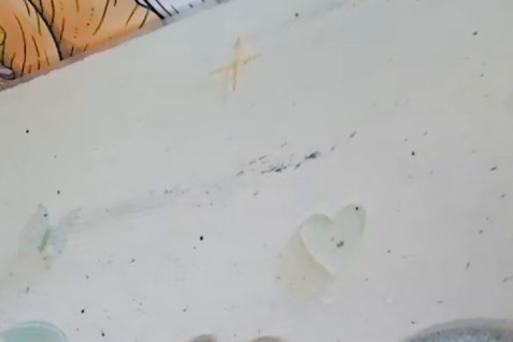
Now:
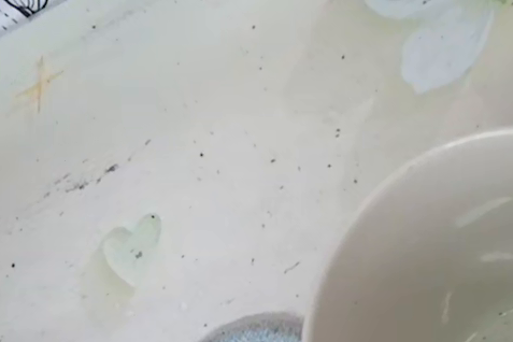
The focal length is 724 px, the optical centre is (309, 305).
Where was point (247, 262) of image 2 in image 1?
[462, 266]
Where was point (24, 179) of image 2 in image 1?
[215, 154]
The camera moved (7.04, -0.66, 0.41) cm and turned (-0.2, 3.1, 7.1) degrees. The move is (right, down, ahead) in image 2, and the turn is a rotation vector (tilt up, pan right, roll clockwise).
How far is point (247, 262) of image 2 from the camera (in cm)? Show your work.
In image 1: (462, 266)
Lens distortion: small
Corrected for the turn = (462, 266) rotated by (0.2, -3.1, -7.1) degrees = (416, 248)
Parallax in x = 416 - 247 = 169 px
Pixels from centre = 416 - 309 = 107 px
Depth = (focal length * move right - pixels from centre * move ahead) / parallax = (724 * 7.04 - 107 * 0.41) / 169 = (5096.96 - 43.87) / 169 = 5053.09 / 169 = 29.9 cm
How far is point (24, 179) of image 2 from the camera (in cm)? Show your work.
In image 1: (215, 154)
Lens distortion: small, but non-square pixels can throw off triangulation
Depth ≈ 38.5 cm
